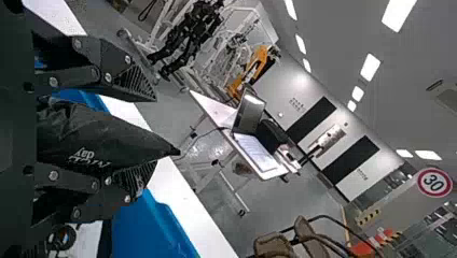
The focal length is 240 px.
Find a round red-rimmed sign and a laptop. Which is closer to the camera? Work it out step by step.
Round red-rimmed sign: pixel (433, 178), depth ≈ 373.6 cm
Laptop: pixel (251, 108), depth ≈ 126.8 cm
Depths: 126.8 < 373.6
Answer: laptop
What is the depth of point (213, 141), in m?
3.237
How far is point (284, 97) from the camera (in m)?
8.807
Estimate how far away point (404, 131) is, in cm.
597.1
